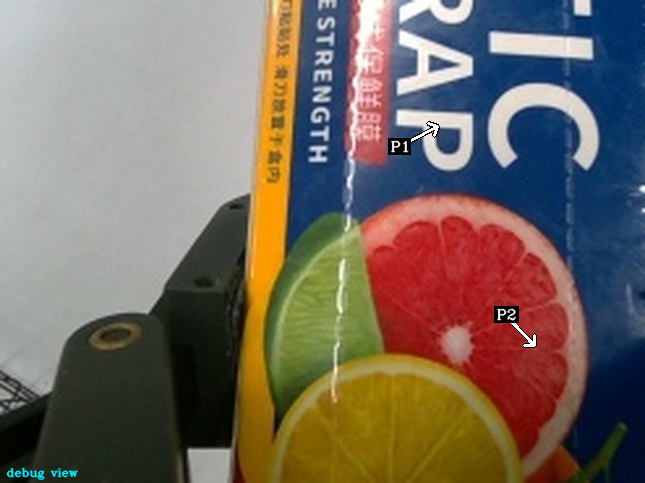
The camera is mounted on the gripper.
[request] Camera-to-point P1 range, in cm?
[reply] approx. 7.9cm
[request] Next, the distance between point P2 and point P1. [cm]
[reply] approx. 3.3cm
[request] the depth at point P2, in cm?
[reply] approx. 7.3cm
